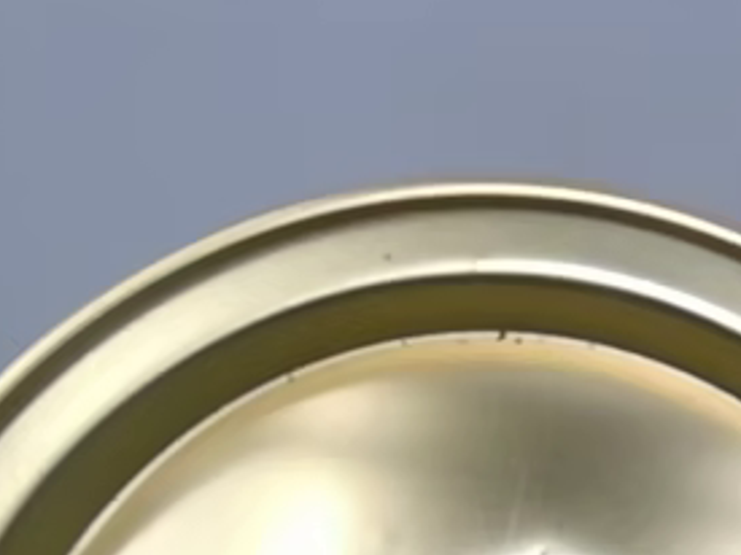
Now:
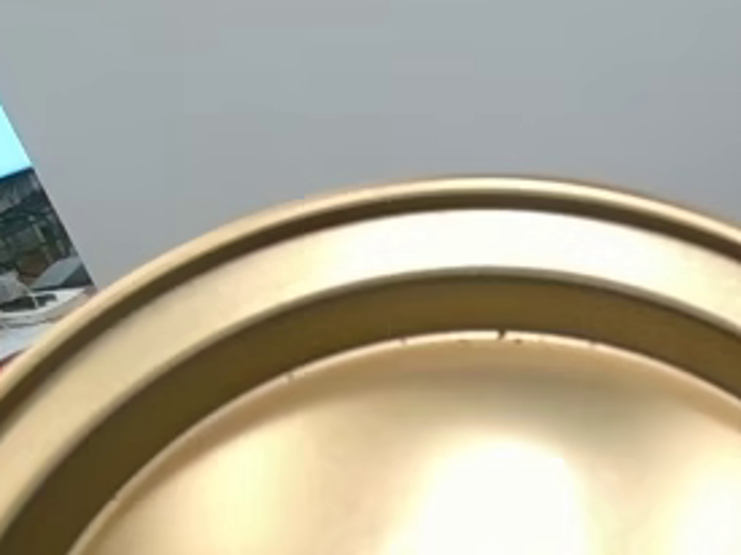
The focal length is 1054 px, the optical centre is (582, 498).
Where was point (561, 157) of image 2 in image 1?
out of view
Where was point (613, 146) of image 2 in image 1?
out of view
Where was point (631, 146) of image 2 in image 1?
out of view
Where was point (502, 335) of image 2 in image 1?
moved
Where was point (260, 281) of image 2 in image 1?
moved
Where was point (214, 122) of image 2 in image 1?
out of view
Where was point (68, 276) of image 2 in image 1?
out of view
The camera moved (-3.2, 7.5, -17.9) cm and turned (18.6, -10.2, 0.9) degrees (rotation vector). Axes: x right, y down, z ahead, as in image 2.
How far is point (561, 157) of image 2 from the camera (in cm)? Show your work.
Match in image 1: out of view, so can't triangulate
Estimated depth ≈ 47.7 cm
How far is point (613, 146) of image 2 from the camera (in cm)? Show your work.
Match in image 1: out of view, so can't triangulate
Estimated depth ≈ 46.9 cm
